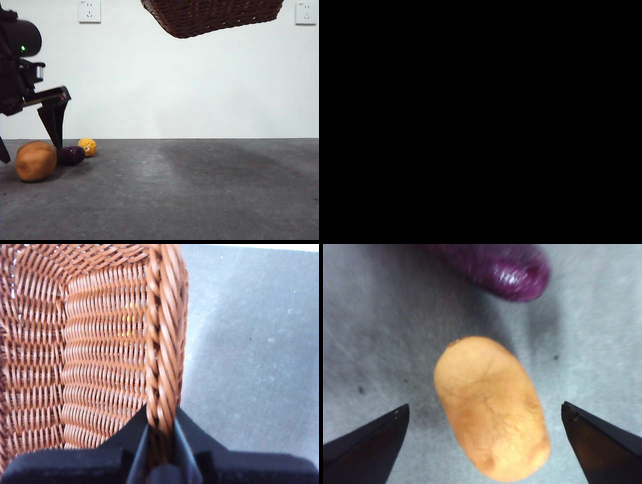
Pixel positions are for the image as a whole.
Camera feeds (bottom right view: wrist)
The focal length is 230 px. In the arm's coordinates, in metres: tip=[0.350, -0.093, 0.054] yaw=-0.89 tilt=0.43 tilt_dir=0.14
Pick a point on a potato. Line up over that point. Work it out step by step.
Potato: at (491, 406)
Where the gripper would land: (486, 410)
Error right in the picture ≈ 0.000 m
Error up in the picture ≈ 0.004 m
Picture right, in the arm's axes = (cos(yaw), sin(yaw)) = (cos(-0.89), sin(-0.89)) = (0.629, -0.777)
Picture up, in the arm's axes = (-sin(yaw), cos(yaw)) = (0.777, 0.629)
Move = error right × picture right + error up × picture up = 0.000 × (0.629, -0.777) + 0.004 × (0.777, 0.629) = (0.003, 0.003) m
Goal = tip + move = (0.350, -0.093) + (0.003, 0.003) = (0.353, -0.090) m
Distance to move = √(0.003² + 0.003²) = 0.004 m
Lined up already (within 0.02 m)? 0.004 < 0.02, so yes
